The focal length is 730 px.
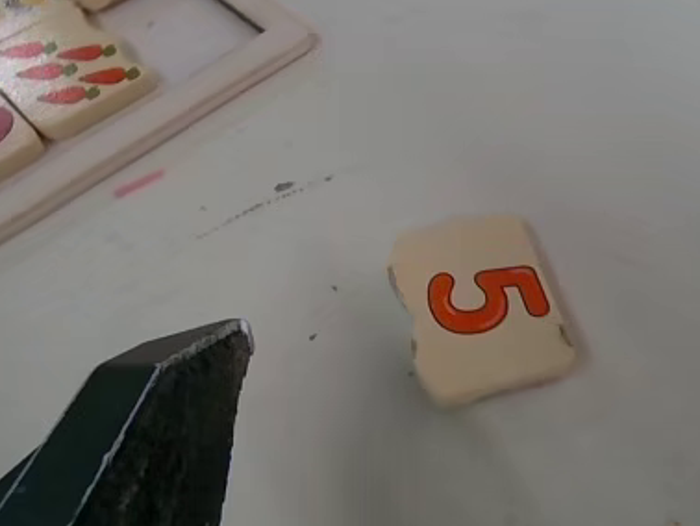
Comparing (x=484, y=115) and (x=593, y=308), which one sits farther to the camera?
(x=484, y=115)

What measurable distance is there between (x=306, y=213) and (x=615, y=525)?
0.08 metres

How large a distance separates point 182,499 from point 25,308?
8.3cm

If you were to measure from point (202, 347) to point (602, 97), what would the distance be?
0.369 feet

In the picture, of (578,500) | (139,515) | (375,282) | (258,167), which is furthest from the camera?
(258,167)

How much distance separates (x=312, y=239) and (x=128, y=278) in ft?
0.12

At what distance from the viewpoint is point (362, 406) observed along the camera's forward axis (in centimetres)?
12.3

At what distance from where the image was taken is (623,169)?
5.73 inches

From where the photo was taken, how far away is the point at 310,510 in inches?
4.49

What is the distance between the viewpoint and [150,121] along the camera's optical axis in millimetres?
166

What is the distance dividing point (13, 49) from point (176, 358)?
0.14 meters

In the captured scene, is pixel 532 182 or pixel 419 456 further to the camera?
pixel 532 182

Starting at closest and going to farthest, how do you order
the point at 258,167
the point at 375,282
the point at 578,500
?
the point at 578,500
the point at 375,282
the point at 258,167

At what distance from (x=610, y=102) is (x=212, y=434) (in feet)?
0.38

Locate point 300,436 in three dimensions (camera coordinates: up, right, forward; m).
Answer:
(-0.029, -0.008, 0.122)

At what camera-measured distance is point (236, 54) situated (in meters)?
0.18

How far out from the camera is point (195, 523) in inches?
3.17

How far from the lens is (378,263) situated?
14.0 cm

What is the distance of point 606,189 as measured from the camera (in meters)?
0.14

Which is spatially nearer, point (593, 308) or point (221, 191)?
point (593, 308)

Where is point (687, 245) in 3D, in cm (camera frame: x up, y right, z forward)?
(0.3, 6.5, 13.3)

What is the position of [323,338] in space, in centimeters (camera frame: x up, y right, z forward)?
(-1.4, -0.5, 13.2)

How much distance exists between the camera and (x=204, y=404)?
8.7cm
